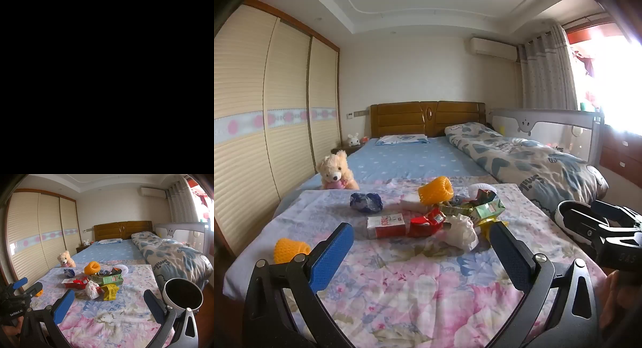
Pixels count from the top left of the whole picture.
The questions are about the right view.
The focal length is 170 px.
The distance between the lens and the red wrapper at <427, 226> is 0.32 meters.
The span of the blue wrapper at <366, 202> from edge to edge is 0.05 meters.
